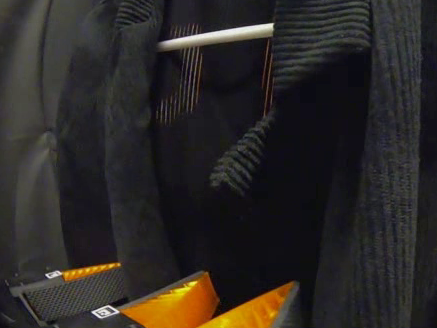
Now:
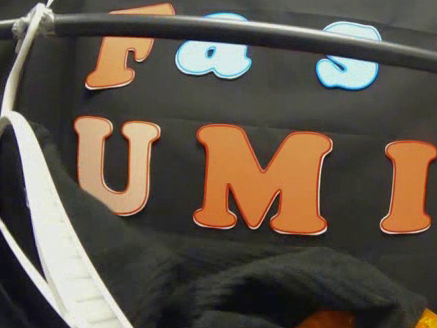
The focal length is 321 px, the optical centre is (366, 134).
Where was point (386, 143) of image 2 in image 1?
hidden
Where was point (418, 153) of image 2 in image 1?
out of view
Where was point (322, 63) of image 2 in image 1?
out of view
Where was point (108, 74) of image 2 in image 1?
out of view
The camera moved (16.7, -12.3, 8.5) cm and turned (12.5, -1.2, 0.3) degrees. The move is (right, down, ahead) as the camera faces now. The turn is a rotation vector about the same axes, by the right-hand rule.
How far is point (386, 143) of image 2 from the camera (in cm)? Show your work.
Same point in image 1: hidden, so can't triangulate
Estimated depth ≈ 96.8 cm
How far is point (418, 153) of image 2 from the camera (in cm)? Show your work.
Same point in image 1: out of view, so can't triangulate
Estimated depth ≈ 99.6 cm
